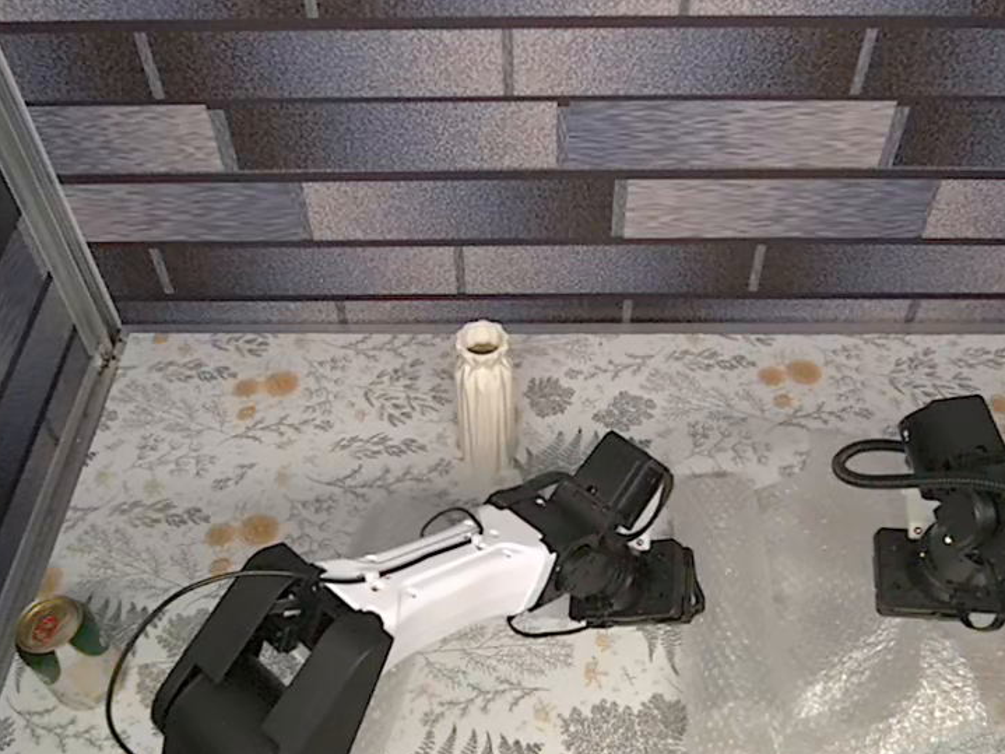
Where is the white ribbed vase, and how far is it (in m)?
(484, 350), 0.980 m
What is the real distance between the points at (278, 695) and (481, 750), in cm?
40.5
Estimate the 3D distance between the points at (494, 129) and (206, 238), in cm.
36.5
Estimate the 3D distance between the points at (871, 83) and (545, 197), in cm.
36.0
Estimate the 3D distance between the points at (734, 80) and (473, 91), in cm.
26.7
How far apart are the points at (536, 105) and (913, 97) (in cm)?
39.0
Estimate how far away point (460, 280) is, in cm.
122.0
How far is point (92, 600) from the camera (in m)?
1.001
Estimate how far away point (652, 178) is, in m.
1.114
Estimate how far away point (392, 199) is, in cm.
113.4
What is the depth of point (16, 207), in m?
1.091
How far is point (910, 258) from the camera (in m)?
1.211
